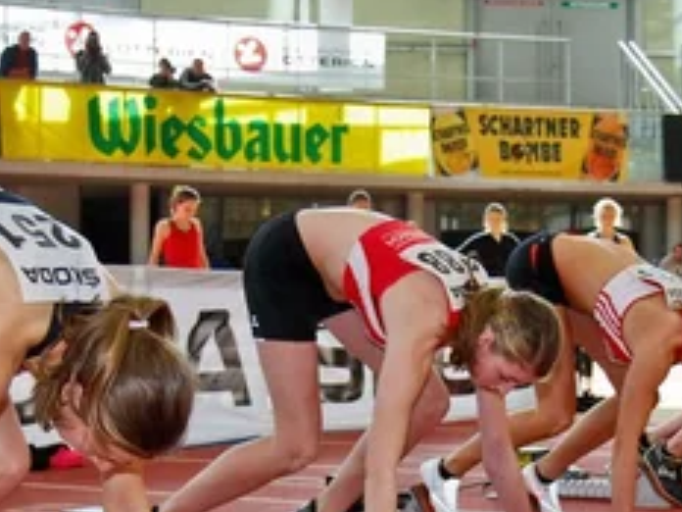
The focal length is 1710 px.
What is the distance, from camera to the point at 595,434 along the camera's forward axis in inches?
311

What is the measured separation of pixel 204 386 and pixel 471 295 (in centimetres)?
693

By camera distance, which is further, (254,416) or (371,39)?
(371,39)

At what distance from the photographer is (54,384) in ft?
11.4

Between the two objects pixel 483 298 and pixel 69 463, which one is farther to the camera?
pixel 69 463

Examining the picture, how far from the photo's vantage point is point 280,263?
5.99 meters

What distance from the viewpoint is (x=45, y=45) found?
77.4 feet

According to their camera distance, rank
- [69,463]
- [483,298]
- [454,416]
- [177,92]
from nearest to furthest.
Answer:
[483,298], [69,463], [454,416], [177,92]

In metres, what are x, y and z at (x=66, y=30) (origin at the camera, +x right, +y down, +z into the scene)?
(-3.73, -3.05, 23.63)

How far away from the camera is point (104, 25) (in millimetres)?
24471

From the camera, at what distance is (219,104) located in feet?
74.9

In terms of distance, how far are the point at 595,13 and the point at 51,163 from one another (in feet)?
51.9

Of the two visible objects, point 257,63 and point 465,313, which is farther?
point 257,63

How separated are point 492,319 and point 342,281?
0.93 metres

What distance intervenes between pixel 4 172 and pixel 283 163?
150 inches

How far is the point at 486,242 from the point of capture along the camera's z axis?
13.6m

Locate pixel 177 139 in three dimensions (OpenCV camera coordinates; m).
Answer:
(-2.12, -1.51, 22.50)

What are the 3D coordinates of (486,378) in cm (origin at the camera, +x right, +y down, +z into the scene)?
(41, 34, 479)

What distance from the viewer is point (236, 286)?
39.3 ft

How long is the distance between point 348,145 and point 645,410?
17.8 m

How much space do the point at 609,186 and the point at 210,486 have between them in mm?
20350

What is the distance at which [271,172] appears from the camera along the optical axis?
75.5 feet

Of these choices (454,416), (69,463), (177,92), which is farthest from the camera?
(177,92)
